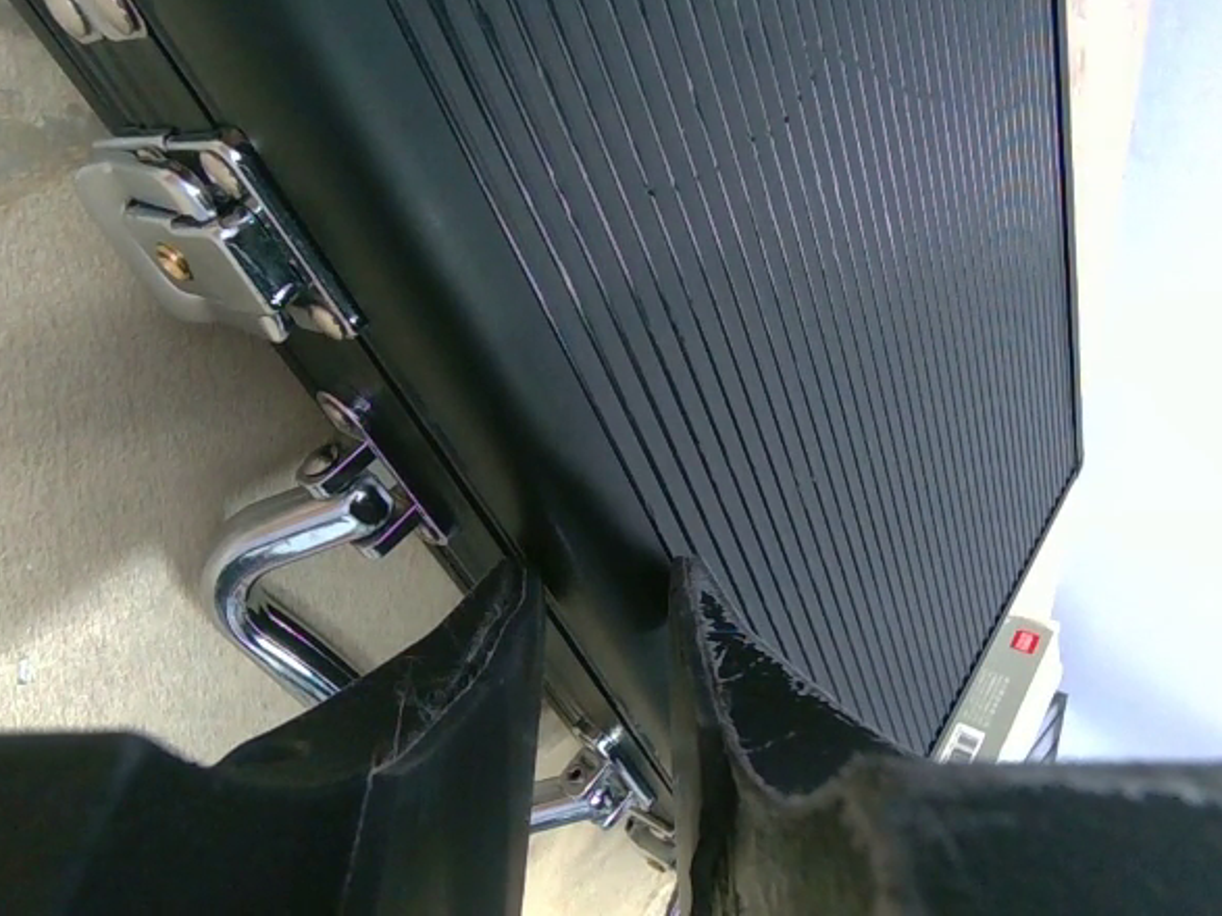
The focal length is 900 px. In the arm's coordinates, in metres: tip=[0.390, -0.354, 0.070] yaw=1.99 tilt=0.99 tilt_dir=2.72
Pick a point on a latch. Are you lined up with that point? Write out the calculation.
Latch: pixel (200, 230)
Spot straight below the gripper: (605, 575)
Offset right in the picture: about -0.054 m
Offset up in the picture: about 0.057 m
Picture right, in the arm's axes = (cos(yaw), sin(yaw)) = (cos(1.99), sin(1.99)) = (-0.407, 0.913)
Picture up, in the arm's axes = (-sin(yaw), cos(yaw)) = (-0.913, -0.407)
Move = offset right * picture right + offset up * picture up = -0.054 * (-0.407, 0.913) + 0.057 * (-0.913, -0.407) = (-0.030, -0.073) m
New position = tip + move = (0.390, -0.354) + (-0.030, -0.073) = (0.360, -0.427) m
Length of the move = sqrt((-0.030)^2 + (-0.073)^2) = 0.079 m
Lined up (within 0.02 m)? 0.079 >= 0.02, so no
